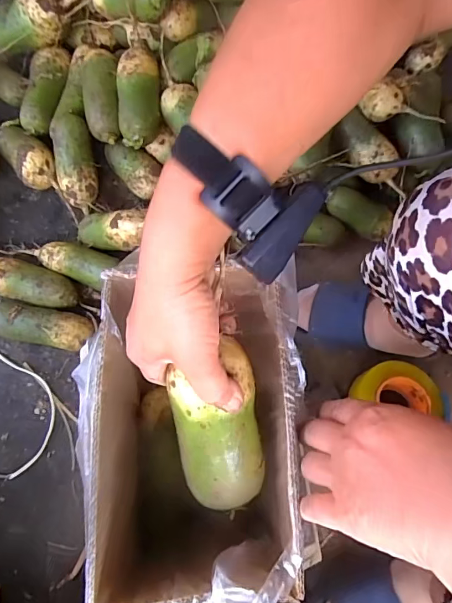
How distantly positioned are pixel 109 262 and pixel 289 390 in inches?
16.72

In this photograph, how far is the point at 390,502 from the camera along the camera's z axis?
0.783 ft

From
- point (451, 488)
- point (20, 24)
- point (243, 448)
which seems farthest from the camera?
point (20, 24)

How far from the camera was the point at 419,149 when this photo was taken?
0.706 metres

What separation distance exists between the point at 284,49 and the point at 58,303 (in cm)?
54.2

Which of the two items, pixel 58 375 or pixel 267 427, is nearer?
pixel 267 427

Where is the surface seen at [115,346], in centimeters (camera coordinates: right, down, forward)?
(-8.8, 3.6, 34.0)

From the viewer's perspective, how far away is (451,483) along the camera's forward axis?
0.723ft

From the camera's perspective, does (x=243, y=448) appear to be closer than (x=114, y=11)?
Yes

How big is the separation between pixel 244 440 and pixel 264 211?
0.566ft

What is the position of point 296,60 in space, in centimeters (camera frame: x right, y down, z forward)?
(3.5, -12.1, 22.2)

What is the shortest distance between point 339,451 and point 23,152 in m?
0.674

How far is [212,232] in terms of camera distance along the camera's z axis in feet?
0.869

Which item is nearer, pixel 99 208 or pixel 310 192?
pixel 310 192

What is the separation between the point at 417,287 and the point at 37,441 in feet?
1.874

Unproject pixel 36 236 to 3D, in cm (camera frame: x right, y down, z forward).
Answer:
(-32.0, -11.0, 72.2)

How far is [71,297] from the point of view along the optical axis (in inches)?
26.14

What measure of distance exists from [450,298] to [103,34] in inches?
28.91

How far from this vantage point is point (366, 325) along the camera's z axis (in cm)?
64.8

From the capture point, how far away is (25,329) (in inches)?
24.93

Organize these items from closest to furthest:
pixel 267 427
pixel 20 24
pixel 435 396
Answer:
pixel 267 427 < pixel 435 396 < pixel 20 24

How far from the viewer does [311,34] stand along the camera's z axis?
215 millimetres

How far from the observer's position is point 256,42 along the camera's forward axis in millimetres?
223
